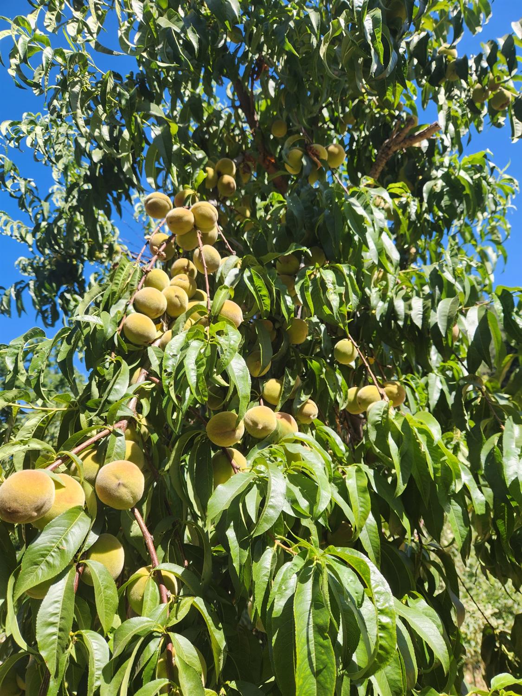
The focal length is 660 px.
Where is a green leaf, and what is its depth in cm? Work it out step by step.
Location: (55, 621)
Edge pixels: (51, 675), (65, 569)
Size in the image = sqrt((65 - 51)**2 + (675 - 569)**2) = 107 px
Real size ~ 9.3 cm
Distance = focal length * real size / size in the image = 660 * 9.3 / 107 = 57.4 cm
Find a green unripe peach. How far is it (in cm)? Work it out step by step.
Location: (62, 499)
Edge pixels: (38, 528), (77, 481)
Size in the image = sqrt((77 - 38)**2 + (528 - 481)**2) = 61 px
Real size ~ 5.9 cm
Distance = focal length * real size / size in the image = 660 * 5.9 / 61 = 63.8 cm
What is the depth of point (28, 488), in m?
0.61
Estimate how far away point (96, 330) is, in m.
0.82
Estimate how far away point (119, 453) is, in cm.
68.7
